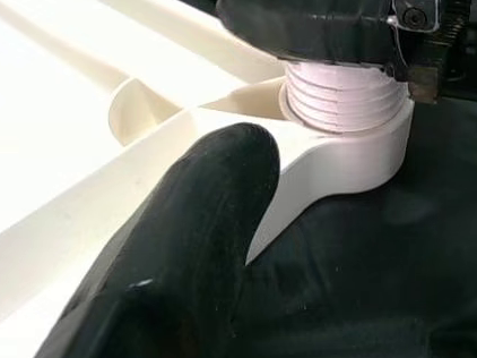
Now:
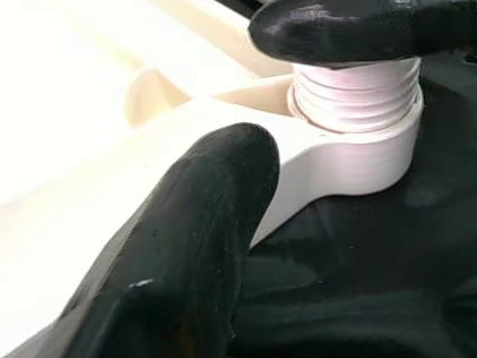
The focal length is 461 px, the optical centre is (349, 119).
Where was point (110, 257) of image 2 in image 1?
on the gripper
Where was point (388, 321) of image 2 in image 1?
[374, 355]
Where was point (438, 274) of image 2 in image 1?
[426, 301]
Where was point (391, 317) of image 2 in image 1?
[377, 351]
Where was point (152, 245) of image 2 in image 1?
on the gripper
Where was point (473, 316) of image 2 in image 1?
[464, 347]
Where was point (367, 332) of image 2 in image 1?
out of view
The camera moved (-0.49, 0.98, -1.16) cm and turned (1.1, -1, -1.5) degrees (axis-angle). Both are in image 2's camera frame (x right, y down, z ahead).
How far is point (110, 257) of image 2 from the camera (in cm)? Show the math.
In image 1: it moves with the camera, so can't triangulate
Depth ~ 6.0 cm
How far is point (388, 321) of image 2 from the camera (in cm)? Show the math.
In image 1: (374, 355)
Lens distortion: small
Without the rotation = (374, 355) rotated by (-1.1, 1, 1.5) degrees = (376, 367)
Disparity in y = 367 - 321 = 46 px
Pixels from centre = 367 - 119 = 248 px
Depth = (focal length * move down - pixels from centre * move ahead) / disparity = (461 * 0.98 - 248 * (-1.16)) / 46 = (451.78 - (-287.68)) / 46 = 739.46 / 46 = 16.1 cm
